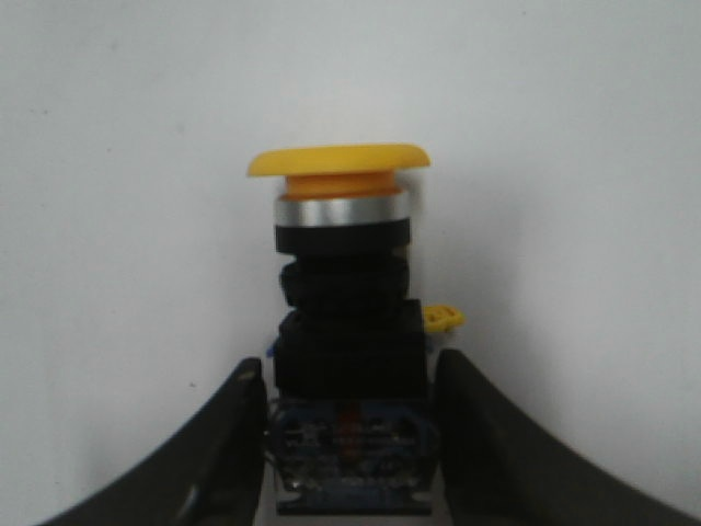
Operator: Say whether the spot at (194, 279) is located less than 6 centimetres from the camera that shot this. (Y/N)
Robot: N
Operator: Say whether the spot at (612, 207) is located less than 30 centimetres from the camera that shot this. (Y/N)
Robot: Y
Operator: Say whether the spot at (197, 24) is located less than 20 centimetres from the camera that shot this. (Y/N)
Robot: Y
Operator: Say whether the spot at (84, 368) is located less than 10 centimetres from the camera that shot this. (Y/N)
Robot: N
Operator: Say whether the spot at (401, 220) is located less than 5.1 centimetres from the camera that shot this. (Y/N)
Robot: N
Operator: Say whether the spot at (103, 504) is located less than 2.9 centimetres from the camera that shot this. (Y/N)
Robot: N
